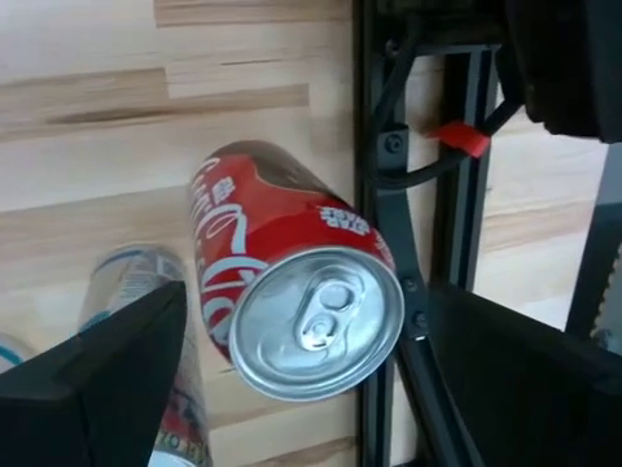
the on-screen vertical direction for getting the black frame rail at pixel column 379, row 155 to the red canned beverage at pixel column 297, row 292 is down
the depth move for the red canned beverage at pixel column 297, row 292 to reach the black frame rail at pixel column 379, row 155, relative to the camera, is farther
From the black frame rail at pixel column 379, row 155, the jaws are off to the left as seen in the photo.
